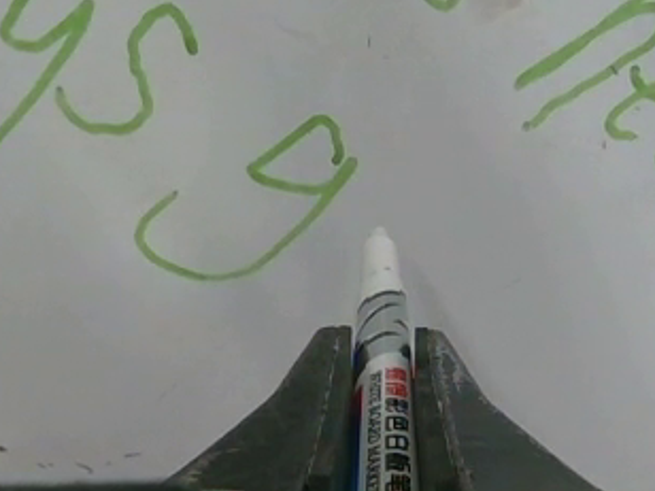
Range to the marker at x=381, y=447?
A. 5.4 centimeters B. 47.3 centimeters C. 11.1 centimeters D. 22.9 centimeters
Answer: C.
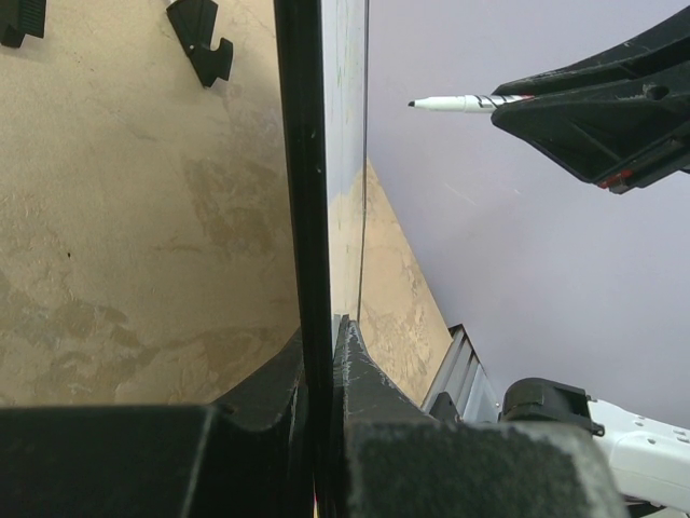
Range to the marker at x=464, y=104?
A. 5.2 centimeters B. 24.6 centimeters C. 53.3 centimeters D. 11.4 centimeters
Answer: B.
